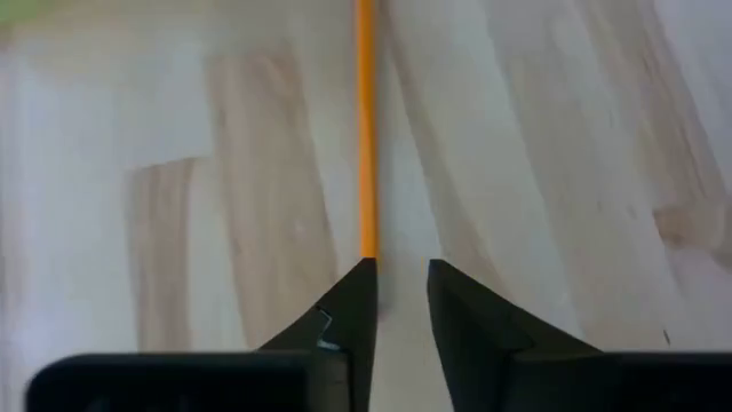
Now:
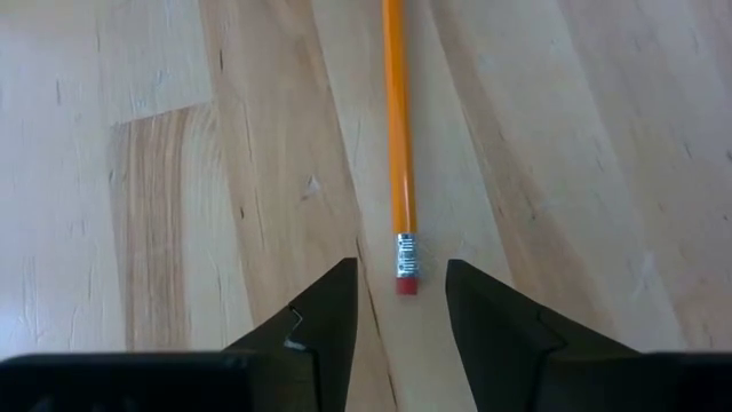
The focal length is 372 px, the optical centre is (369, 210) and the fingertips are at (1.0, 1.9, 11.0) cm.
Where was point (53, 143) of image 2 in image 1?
[77, 184]
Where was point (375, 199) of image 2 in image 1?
[348, 241]
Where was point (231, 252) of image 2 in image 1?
[228, 282]
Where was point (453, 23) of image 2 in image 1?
[415, 92]
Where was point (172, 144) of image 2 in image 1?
[179, 189]
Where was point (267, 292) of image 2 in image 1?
[258, 314]
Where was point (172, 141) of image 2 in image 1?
[179, 186]
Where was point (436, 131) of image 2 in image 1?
[399, 185]
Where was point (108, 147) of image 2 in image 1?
[125, 189]
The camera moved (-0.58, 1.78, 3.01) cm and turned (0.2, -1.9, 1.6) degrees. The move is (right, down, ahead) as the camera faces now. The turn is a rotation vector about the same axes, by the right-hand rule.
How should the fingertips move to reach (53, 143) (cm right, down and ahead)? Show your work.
Same point in image 1: (77, 184)
Lens distortion: small
Corrected for the turn = (77, 184) rotated by (-0.2, 1.9, -1.6) degrees = (96, 194)
Shift in y = 194 - 143 = 51 px
Pixels from centre = 194 - 210 = -16 px
Depth = (focal length * move down - pixels from centre * move ahead) / shift = (372 * 1.78 - (-16) * 3.01) / 51 = (662.16 - (-48.16)) / 51 = 710.32 / 51 = 13.9 cm
Right of the camera ≈ -12.0 cm
Down from the camera ≈ -2.5 cm
Offset = (right, down, depth) - fingertips = (-12.0, -2.5, 13.9) - (1.0, 1.9, 11.0) = (-13.0, -4.4, 2.9) cm
If I closed now, would that point be between the fingertips? no
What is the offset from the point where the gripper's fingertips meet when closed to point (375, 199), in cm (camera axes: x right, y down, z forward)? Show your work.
Same point in image 1: (348, 241)
Lens distortion: small
Corrected for the turn = (348, 241) rotated by (-0.2, 1.9, -1.6) degrees = (361, 243)
Shift in y = 243 - 199 = 44 px
Pixels from centre = 243 - 210 = 33 px
Depth = (focal length * move down - pixels from centre * move ahead) / shift = (372 * 1.78 - 33 * 3.01) / 44 = (662.16 - 99.33) / 44 = 562.83 / 44 = 12.8 cm
Right of the camera = (x - centre x) * depth / focal length = (375 - 369) * 12.8 / 372 = 0.2 cm
Down from the camera = (y - centre y) * depth / focal length = (199 - 210) * 12.8 / 372 = -0.4 cm
Offset = (right, down, depth) - fingertips = (0.2, -0.4, 12.8) - (1.0, 1.9, 11.0) = (-0.8, -2.3, 1.8) cm
If I closed now, would that point be between the fingertips? no
